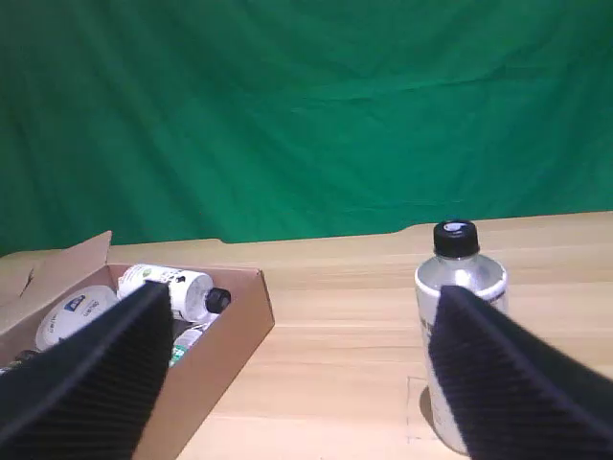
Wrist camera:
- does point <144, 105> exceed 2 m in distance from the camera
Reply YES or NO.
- NO
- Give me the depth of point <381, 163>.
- 0.96 m
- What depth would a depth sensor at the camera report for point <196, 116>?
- 0.99 m
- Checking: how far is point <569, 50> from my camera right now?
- 0.78 m
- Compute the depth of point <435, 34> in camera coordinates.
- 0.82 m
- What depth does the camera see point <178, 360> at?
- 0.44 m
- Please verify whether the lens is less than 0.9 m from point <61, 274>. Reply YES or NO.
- YES
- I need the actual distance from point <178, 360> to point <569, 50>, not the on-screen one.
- 0.77 m
